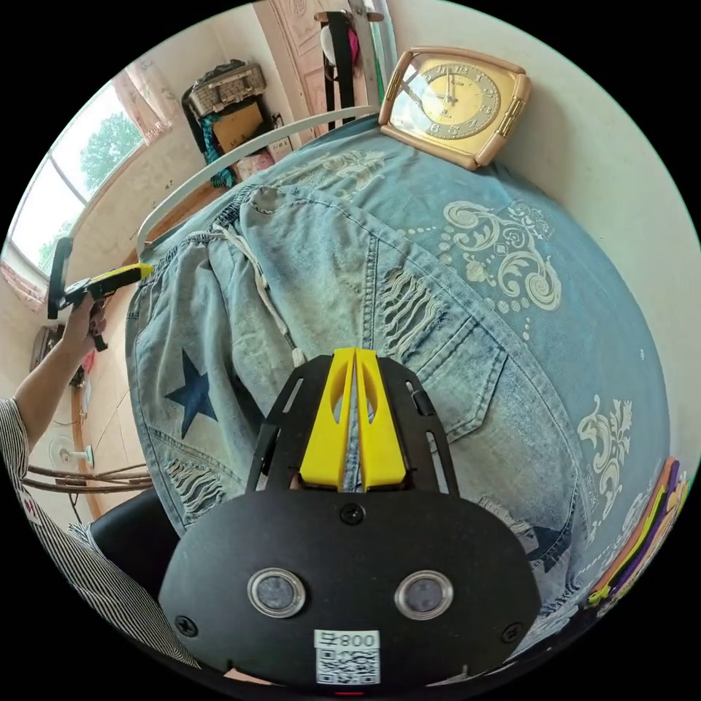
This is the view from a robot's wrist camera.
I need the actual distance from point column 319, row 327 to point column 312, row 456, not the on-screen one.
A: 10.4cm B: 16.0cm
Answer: B
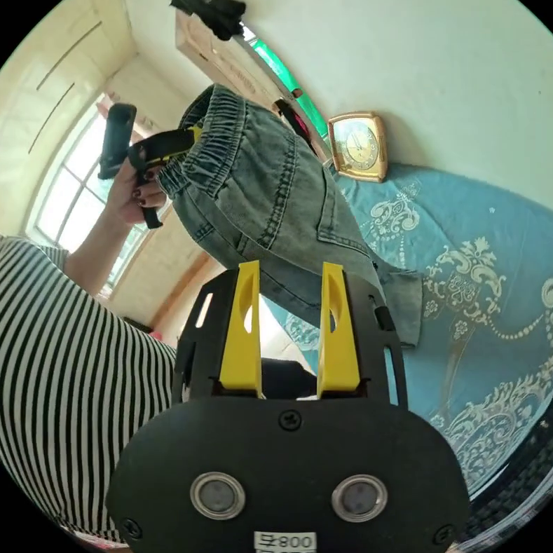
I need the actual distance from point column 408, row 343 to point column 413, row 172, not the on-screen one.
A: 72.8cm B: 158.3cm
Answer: A
